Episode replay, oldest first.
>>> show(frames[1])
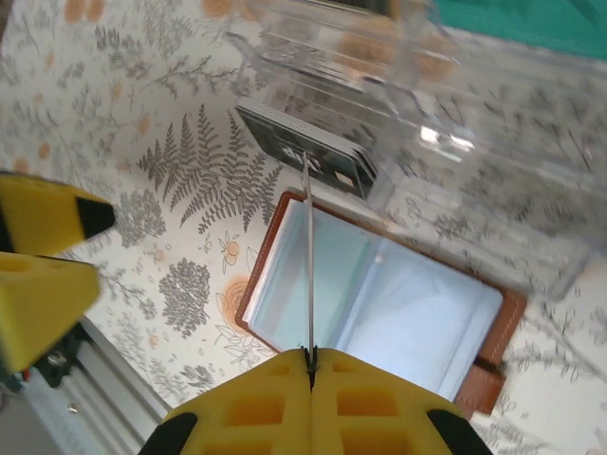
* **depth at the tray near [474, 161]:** 202 millimetres
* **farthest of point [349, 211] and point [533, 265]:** point [349, 211]
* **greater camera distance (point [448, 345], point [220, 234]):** point [220, 234]
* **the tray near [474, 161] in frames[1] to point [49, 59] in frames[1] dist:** 472 millimetres
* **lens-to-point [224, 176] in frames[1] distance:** 287 millimetres
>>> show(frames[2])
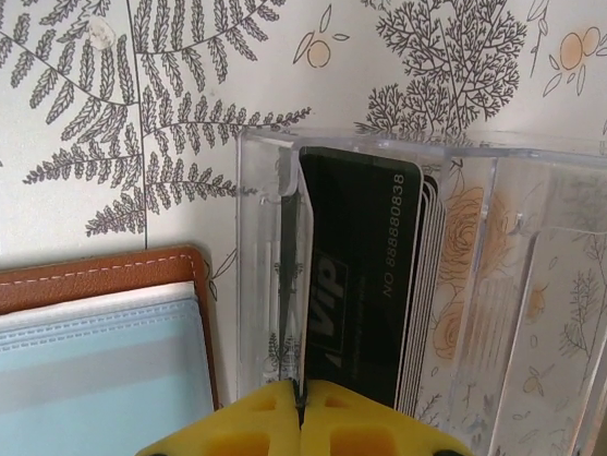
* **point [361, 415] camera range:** 73 millimetres
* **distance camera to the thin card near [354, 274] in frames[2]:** 97 millimetres
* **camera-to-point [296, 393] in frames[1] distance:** 68 millimetres
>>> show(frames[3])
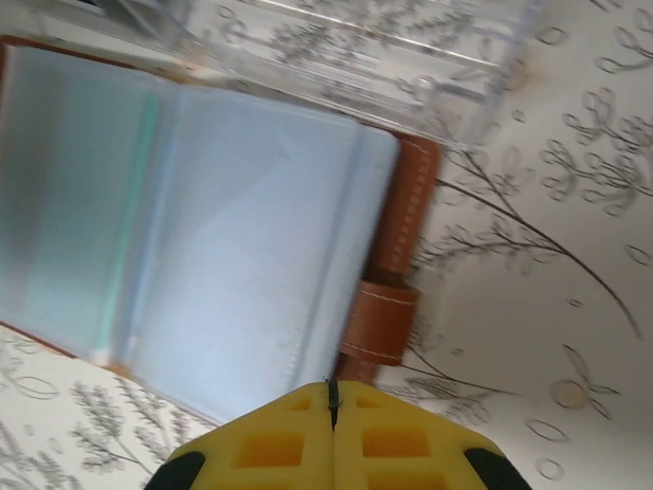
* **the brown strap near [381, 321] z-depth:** 112 millimetres
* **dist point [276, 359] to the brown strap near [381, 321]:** 32 millimetres
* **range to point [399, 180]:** 114 millimetres
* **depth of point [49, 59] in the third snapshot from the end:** 421 millimetres
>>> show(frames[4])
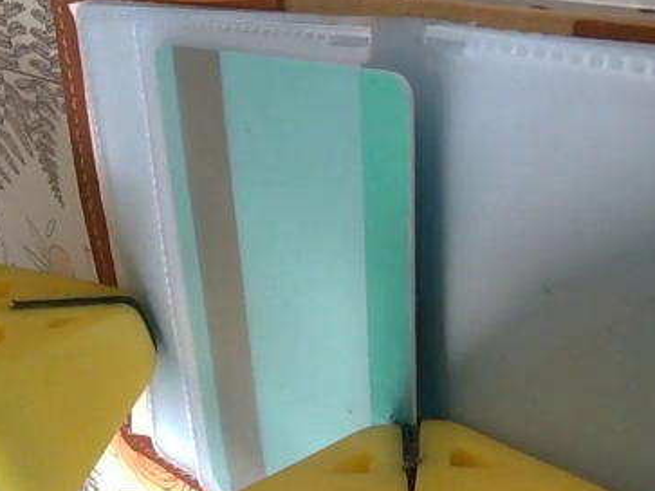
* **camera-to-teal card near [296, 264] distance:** 101 millimetres
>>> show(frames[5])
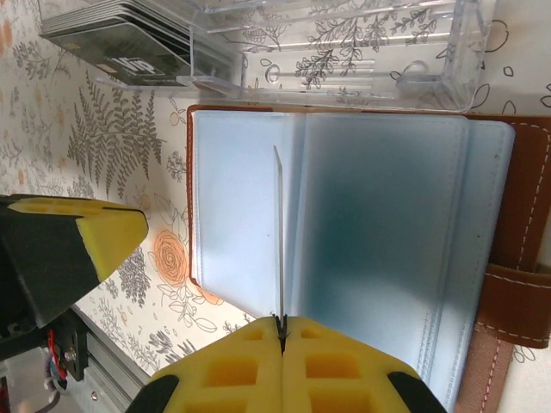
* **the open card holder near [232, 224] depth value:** 161 millimetres
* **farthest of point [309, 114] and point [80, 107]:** point [80, 107]
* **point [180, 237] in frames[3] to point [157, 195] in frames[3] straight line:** 15 millimetres
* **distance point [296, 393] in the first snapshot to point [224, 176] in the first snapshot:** 238 millimetres
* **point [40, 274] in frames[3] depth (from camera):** 140 millimetres
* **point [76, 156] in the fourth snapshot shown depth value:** 147 millimetres
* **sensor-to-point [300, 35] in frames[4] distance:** 90 millimetres
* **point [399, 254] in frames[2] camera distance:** 89 millimetres
